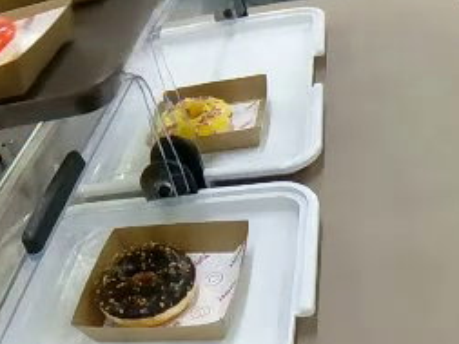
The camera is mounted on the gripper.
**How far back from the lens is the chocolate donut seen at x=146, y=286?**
575 millimeters

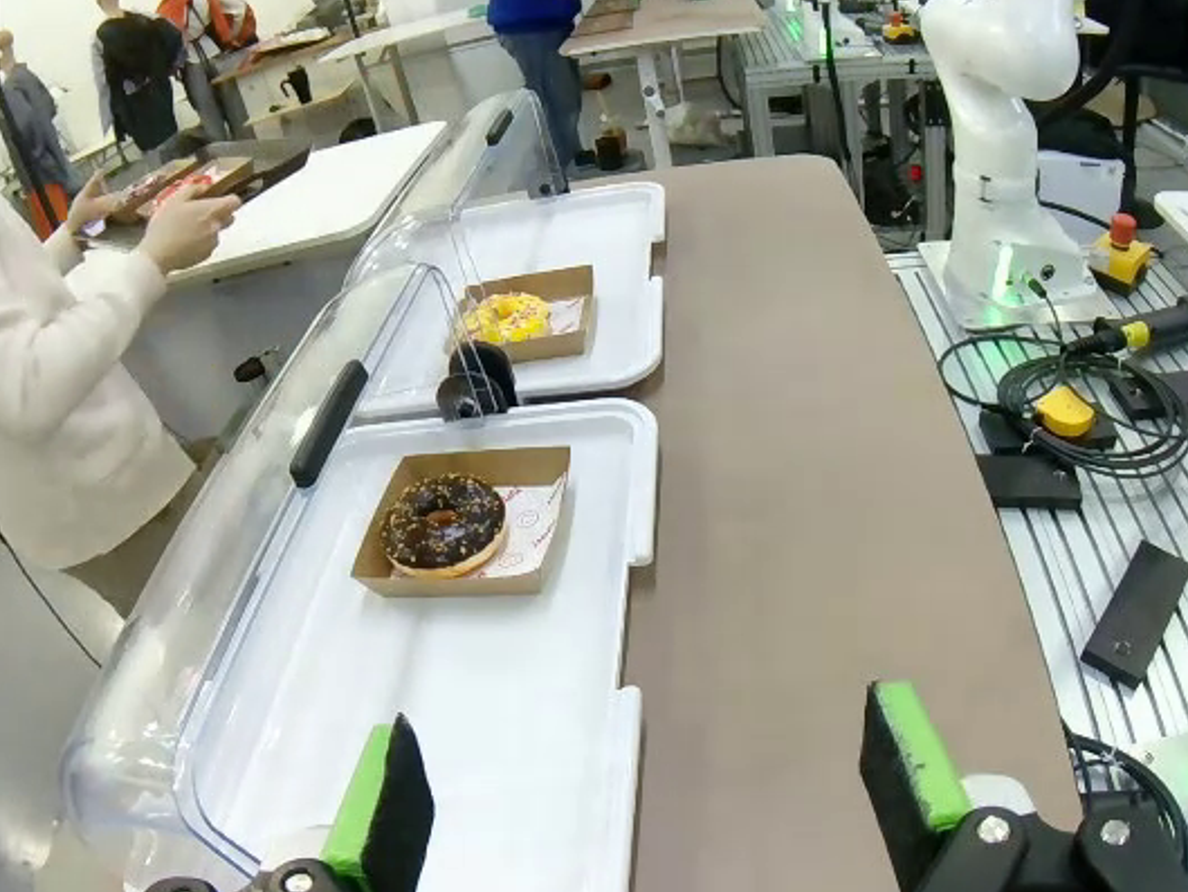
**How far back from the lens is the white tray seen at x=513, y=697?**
487 millimeters

